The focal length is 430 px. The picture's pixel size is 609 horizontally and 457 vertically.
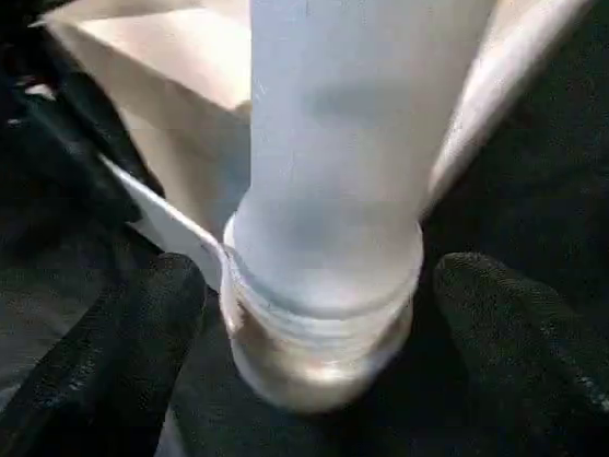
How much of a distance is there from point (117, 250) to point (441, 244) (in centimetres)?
14.4

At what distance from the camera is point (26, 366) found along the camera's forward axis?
146 millimetres

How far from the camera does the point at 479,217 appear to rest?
20.9 cm

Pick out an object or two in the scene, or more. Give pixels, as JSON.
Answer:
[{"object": "round socket", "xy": [319, 332]}]

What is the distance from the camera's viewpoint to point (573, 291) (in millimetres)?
192

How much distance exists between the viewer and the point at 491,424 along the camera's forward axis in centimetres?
15.3

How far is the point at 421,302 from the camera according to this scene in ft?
0.595

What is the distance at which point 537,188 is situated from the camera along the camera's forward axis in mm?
226

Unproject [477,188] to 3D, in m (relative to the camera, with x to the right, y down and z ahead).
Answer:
(0.087, -0.020, 0.221)

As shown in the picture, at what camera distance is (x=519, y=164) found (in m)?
0.235

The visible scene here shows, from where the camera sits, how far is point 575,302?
18.9 centimetres

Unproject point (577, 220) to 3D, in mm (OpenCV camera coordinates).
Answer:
(135, -4, 217)
